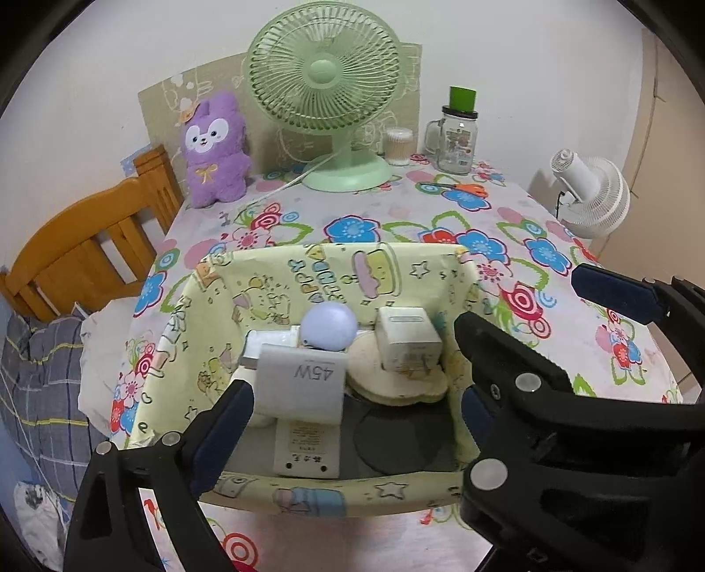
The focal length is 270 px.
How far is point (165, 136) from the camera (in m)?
0.373
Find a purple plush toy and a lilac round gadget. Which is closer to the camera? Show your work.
Purple plush toy: at (216, 161), depth: about 38.0 cm
Lilac round gadget: at (329, 326), depth: about 20.0 cm
Compare the depths: 20.0 < 38.0
Closer to the camera: lilac round gadget
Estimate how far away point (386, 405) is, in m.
0.172
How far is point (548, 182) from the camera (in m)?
0.687
